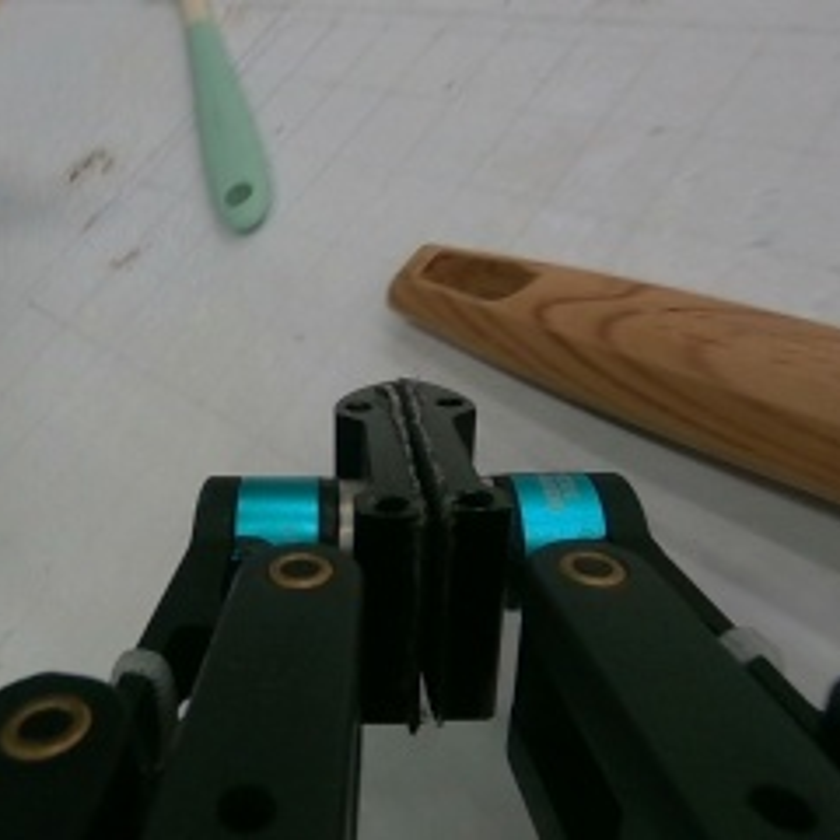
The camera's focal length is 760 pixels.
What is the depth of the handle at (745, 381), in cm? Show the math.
Physical size: about 2.2 cm
Edge pixels: (715, 461), (772, 314)
Size in pixels = sqrt((772 - 715)^2 + (461 - 314)^2) = 158 px
Distance = focal length * physical size / size in pixels = 760 * 2.2 / 158 = 10.6 cm
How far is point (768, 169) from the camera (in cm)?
13.4
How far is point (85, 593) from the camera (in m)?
0.147
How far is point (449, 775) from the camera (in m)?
0.103
